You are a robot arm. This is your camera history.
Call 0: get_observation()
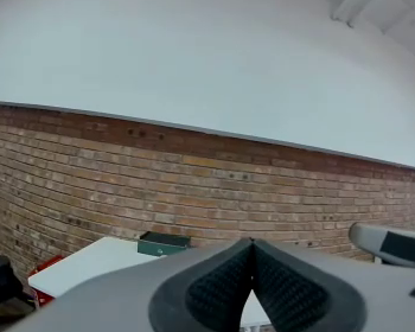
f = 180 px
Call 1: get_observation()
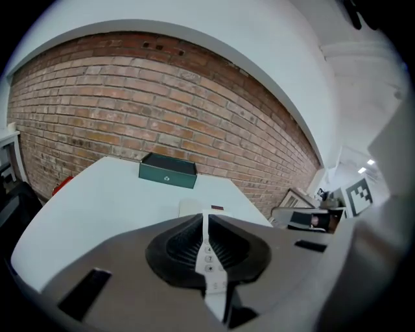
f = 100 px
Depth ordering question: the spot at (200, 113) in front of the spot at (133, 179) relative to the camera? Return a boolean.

False

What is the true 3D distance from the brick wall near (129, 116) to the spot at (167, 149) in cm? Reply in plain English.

They're about 25.9 centimeters apart.

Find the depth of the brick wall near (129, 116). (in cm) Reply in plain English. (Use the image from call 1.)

Around 37.6 centimeters.

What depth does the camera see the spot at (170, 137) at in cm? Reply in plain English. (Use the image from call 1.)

Estimated at 48.2 centimeters.

